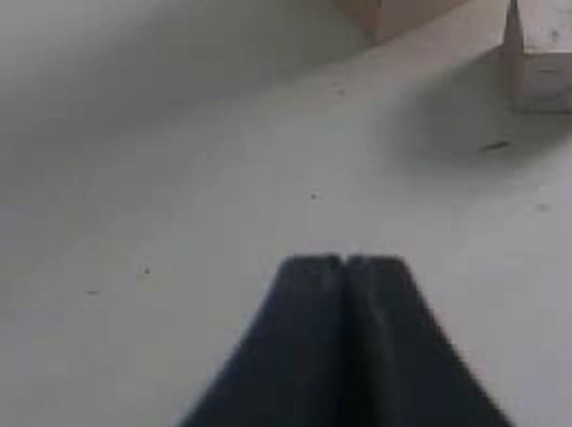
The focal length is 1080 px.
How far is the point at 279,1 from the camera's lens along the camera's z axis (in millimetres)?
479

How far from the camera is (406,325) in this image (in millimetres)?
101

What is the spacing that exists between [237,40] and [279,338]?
0.379 metres

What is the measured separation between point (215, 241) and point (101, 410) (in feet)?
0.237

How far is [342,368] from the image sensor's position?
0.100m

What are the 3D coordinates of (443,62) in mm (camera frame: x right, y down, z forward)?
(68, -64, 457)

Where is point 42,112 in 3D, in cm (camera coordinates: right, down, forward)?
(-10.0, -4.2, 44.8)

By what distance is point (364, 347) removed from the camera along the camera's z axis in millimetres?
98

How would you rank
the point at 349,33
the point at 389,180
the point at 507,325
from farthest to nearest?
the point at 349,33
the point at 389,180
the point at 507,325

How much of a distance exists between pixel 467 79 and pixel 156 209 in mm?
141

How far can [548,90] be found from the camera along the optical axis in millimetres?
429

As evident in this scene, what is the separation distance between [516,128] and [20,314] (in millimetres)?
204

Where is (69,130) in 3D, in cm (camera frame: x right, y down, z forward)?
(-8.8, -3.4, 44.3)

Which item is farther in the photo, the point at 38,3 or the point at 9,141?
the point at 38,3

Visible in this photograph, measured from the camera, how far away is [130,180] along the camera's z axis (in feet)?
1.408

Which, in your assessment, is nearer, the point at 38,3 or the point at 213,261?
the point at 213,261

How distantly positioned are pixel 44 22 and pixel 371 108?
0.150 m

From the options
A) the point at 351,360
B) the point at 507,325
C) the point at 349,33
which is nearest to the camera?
the point at 351,360

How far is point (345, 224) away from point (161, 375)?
0.286 ft

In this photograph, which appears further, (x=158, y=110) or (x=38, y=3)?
(x=38, y=3)

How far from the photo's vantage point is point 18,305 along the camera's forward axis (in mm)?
402

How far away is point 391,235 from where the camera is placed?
41.3 centimetres

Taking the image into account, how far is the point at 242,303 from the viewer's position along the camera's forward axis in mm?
399
